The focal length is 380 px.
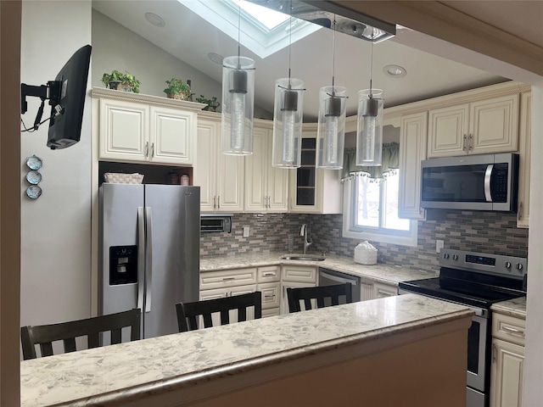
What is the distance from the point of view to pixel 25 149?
2.86 m

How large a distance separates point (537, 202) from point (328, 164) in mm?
1137

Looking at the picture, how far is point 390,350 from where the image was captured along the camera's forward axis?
147cm

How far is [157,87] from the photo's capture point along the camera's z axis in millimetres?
3857

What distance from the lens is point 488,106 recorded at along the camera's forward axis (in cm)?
281

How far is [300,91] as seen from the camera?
1411 mm

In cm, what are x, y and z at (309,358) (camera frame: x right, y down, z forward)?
(12, 50, 124)

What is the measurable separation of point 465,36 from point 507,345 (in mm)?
1974

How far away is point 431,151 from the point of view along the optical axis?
3.19 m

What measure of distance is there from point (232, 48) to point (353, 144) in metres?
1.74

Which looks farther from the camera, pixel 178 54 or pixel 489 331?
pixel 178 54

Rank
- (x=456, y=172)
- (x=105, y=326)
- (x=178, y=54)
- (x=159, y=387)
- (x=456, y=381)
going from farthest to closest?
(x=178, y=54) > (x=456, y=172) > (x=456, y=381) > (x=105, y=326) > (x=159, y=387)

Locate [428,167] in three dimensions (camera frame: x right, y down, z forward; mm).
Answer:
(1302, -298, 3145)

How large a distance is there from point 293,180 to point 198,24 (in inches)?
74.8

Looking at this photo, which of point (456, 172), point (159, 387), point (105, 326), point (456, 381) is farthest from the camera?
point (456, 172)

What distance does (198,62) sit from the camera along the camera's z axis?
392cm

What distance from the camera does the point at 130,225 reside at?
296 cm

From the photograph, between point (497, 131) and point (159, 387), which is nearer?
point (159, 387)

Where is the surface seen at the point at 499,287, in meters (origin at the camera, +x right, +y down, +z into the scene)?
(1.71, 0.63, 2.86)

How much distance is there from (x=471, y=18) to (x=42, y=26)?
3.03 metres

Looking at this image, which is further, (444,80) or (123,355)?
(444,80)

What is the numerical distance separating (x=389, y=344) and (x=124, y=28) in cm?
368

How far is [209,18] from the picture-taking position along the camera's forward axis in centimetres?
325
